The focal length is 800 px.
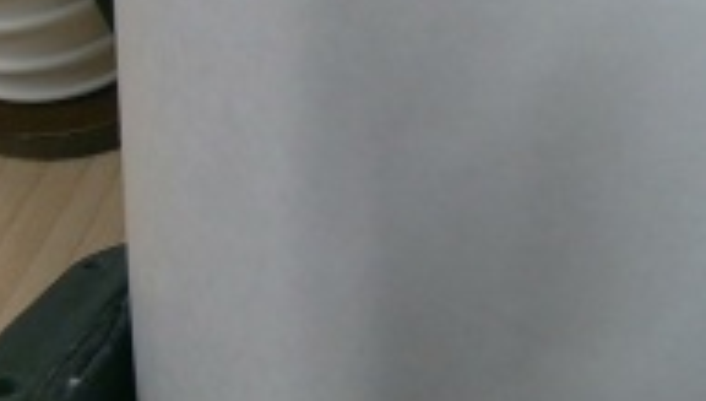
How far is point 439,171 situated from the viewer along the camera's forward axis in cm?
4.9

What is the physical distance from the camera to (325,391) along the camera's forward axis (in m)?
0.057

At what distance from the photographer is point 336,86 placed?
0.159 feet

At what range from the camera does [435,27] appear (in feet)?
0.149

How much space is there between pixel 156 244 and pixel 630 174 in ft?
0.118

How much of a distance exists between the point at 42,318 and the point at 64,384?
0.038ft

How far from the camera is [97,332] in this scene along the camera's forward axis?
0.250 feet

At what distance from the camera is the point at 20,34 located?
0.615ft

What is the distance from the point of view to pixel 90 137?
208 mm

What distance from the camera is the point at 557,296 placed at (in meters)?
0.051

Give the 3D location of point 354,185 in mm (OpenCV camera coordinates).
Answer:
(0, -1, 50)

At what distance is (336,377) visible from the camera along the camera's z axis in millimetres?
56

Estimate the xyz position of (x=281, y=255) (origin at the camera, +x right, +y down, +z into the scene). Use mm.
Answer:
(-5, 4, 54)

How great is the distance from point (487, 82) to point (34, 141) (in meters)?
0.183

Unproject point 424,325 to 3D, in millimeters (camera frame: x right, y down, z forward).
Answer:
(5, 8, 53)

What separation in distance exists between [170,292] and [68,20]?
14.3cm

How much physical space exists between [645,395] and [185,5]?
41 millimetres
